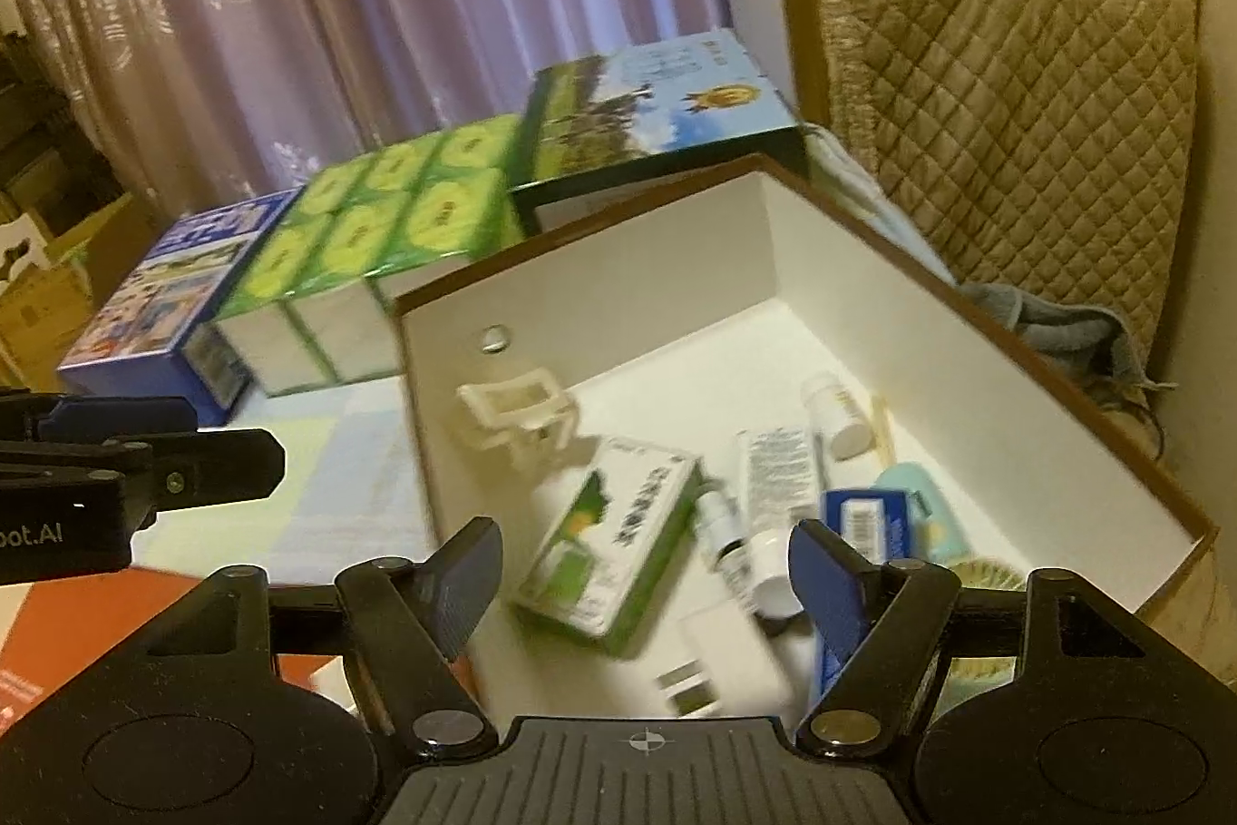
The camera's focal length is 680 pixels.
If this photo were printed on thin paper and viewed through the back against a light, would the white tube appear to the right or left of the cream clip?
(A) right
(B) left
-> (B)
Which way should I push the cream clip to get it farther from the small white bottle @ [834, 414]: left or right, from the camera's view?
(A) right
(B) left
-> (B)
